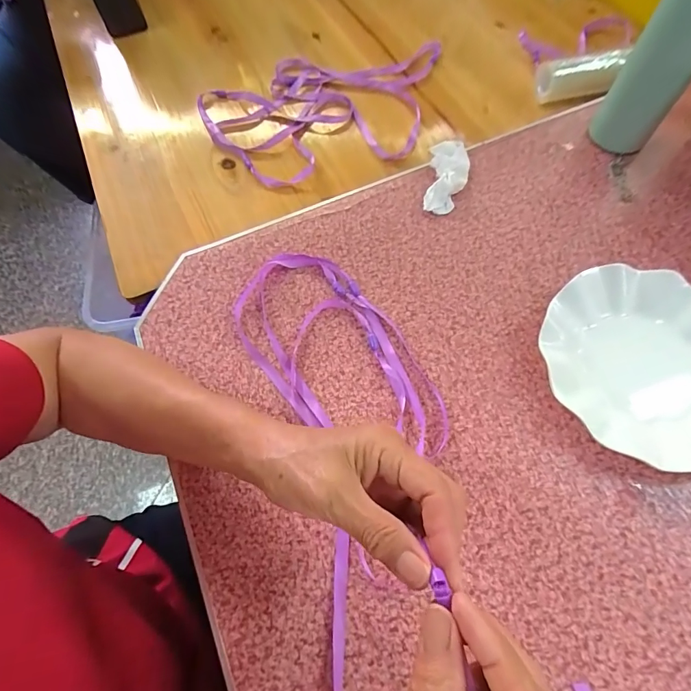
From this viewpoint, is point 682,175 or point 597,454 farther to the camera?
point 682,175

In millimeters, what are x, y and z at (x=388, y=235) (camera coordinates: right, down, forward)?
(46, -119, 433)

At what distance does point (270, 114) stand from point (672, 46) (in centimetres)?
45.1

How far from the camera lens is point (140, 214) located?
1.664 feet

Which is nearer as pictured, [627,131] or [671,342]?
[671,342]

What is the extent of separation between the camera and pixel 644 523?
312 millimetres

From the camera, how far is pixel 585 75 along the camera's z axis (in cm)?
50.9

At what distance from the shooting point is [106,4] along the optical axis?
63.4 centimetres

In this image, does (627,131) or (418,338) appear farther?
(627,131)

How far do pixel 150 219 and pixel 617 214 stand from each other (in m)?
0.54

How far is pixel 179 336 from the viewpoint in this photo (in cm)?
39.4

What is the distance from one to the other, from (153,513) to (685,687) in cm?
52.8

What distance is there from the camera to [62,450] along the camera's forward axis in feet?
3.48

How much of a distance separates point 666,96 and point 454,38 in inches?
27.66

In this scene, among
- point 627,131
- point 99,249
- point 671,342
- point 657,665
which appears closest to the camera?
point 657,665

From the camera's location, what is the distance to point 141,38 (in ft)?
2.20

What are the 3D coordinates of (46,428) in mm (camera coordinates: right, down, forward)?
(-241, 67, 322)

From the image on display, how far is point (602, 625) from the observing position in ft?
0.94

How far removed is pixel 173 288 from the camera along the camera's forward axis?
416 mm

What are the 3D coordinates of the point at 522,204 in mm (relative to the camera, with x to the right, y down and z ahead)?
(197, -156, 444)

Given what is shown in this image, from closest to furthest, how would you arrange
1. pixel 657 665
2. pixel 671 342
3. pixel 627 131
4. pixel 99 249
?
pixel 657 665
pixel 671 342
pixel 627 131
pixel 99 249

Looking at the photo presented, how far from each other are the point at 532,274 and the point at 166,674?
47.7 centimetres

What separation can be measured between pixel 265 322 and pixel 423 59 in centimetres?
46.2
